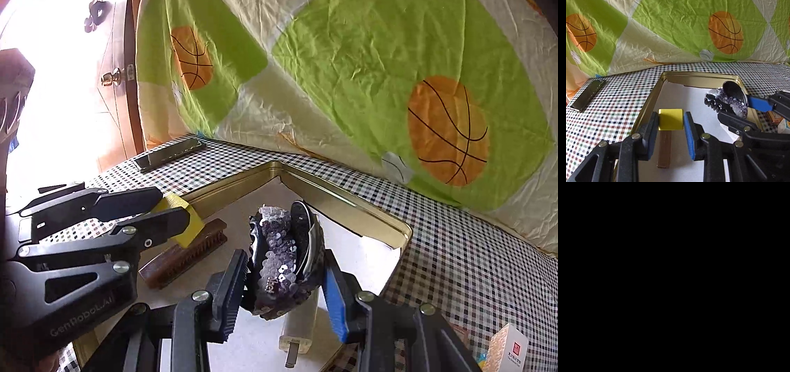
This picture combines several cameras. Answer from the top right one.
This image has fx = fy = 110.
Question: What's the z-distance of the gold tray located at (649, 102) from the camera?
Answer: It's about 20.7 cm away.

Question: What's the z-distance of the spot at pixel (635, 57) from the camera?
Answer: It's about 35.2 cm away.

Question: What's the z-distance of the spot at pixel (752, 13) from the camera?
Answer: It's about 27.1 cm away.

